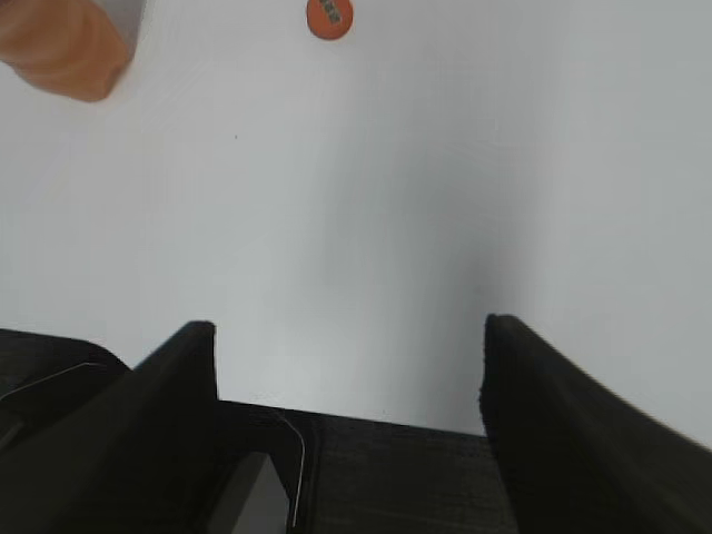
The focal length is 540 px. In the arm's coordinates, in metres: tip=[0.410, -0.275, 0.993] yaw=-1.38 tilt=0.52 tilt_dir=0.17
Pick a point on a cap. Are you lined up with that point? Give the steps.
Cap: at (330, 17)
Where the gripper would land: (341, 319)
Error right in the image: about -0.007 m
Error up in the image: about 0.192 m
Image right, in the arm's axes = (cos(yaw), sin(yaw)) = (cos(-1.38), sin(-1.38)) = (0.190, -0.982)
Image up, in the arm's axes = (-sin(yaw), cos(yaw)) = (0.982, 0.190)
Move = error right * image right + error up * image up = -0.007 * (0.190, -0.982) + 0.192 * (0.982, 0.190) = (0.187, 0.043) m
New position = tip + move = (0.410, -0.275) + (0.187, 0.043) = (0.597, -0.232) m
Length of the move = sqrt(0.187^2 + 0.043^2) = 0.192 m
Lined up (within 0.02 m)? 0.192 >= 0.02, so no
